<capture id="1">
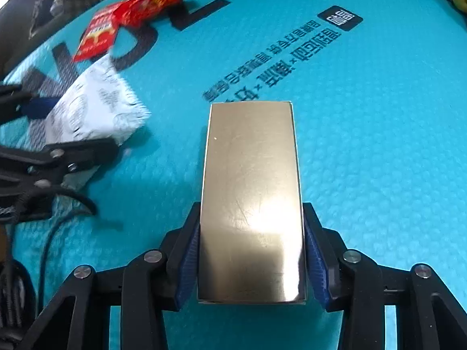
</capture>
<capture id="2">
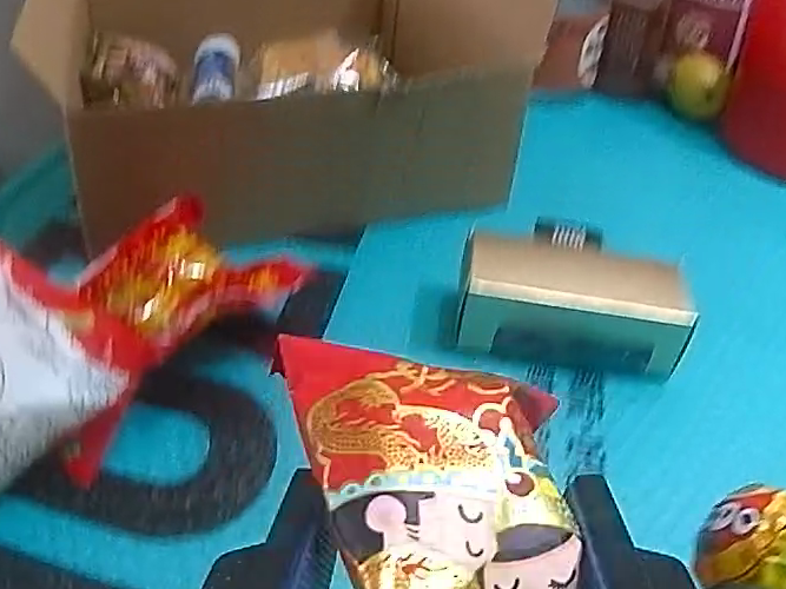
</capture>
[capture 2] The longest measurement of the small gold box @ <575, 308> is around 10.2 cm.
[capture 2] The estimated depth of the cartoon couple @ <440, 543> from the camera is 9.3 cm.
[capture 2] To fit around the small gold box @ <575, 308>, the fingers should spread 5.3 cm.
